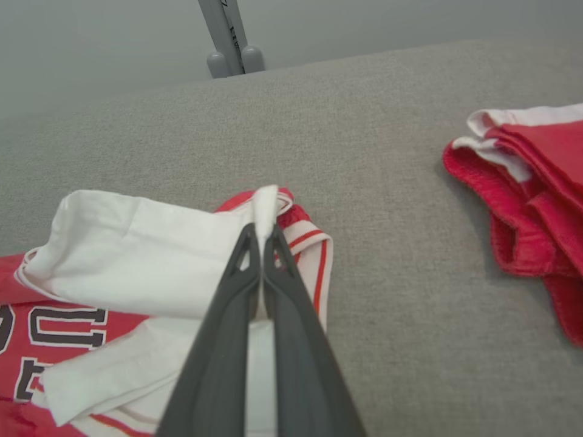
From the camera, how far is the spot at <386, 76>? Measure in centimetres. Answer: 28
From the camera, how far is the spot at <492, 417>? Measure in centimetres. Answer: 14
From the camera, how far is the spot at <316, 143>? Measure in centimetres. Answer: 24
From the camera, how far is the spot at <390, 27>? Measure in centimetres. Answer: 51
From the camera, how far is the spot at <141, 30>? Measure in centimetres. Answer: 52
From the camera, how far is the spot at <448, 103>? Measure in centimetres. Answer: 24
